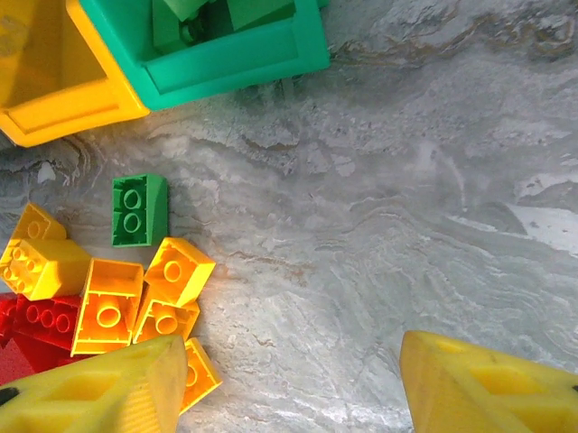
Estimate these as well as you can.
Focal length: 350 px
Question: How far is the surface at (95,152) from where the picture was taken?
Answer: ~28.1 cm

Question: Checking: how far is the green bin at (244,59) from the orange-yellow bin at (54,104)?
Answer: ~14.1 cm

Question: What's the range from the camera to the surface at (515,163)?
Answer: ~18.1 cm

Question: What's the depth of the orange-yellow bin at (54,104) in this frame?
Answer: ~23.7 cm

Question: What's the distance between the surface at (293,209) and the surface at (95,152)?
Answer: ~17.6 cm

Question: What's the camera's distance to the green bin at (244,59)?
Answer: ~19.7 cm

